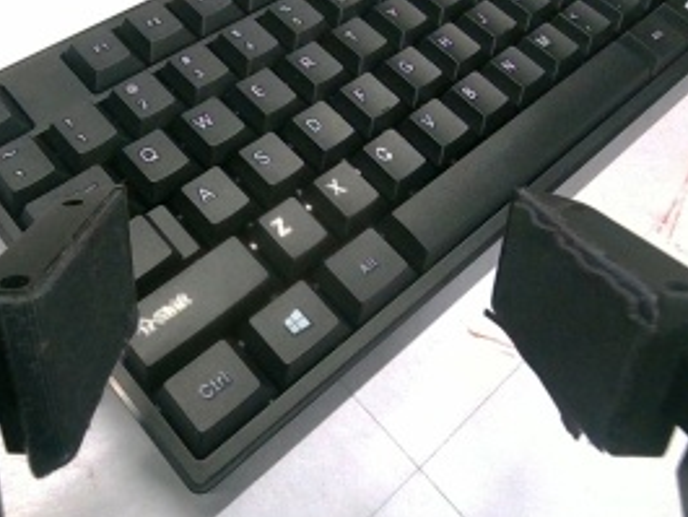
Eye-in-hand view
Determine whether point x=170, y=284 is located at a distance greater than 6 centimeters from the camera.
Yes.
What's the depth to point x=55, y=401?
7.5 centimeters.
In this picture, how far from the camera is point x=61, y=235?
8.4 centimeters.
